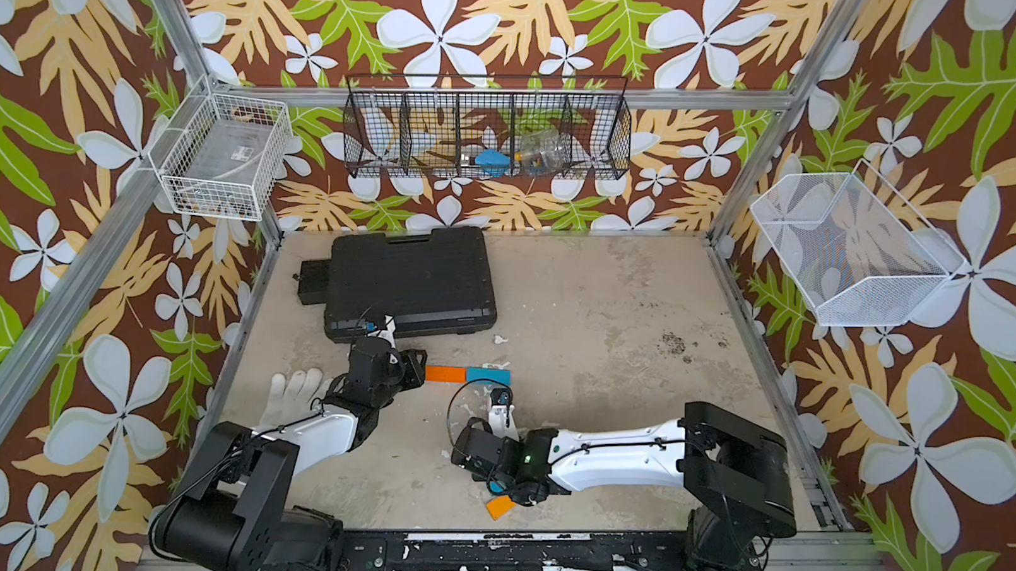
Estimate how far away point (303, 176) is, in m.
1.129
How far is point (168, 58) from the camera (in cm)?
83.5
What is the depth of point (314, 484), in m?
0.837
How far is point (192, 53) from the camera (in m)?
0.869
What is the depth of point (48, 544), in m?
0.591
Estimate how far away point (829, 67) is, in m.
0.886
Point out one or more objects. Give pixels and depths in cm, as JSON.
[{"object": "black plastic tool case", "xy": [441, 281], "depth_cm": 103.2}, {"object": "white wire basket", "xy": [221, 158], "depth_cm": 86.4}, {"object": "white mesh basket", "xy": [857, 256], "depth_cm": 81.2}, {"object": "blue object in basket", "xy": [495, 163], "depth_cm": 96.1}, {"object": "black base rail", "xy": [358, 561], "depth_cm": 75.2}, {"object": "black wire basket", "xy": [414, 125], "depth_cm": 98.5}]
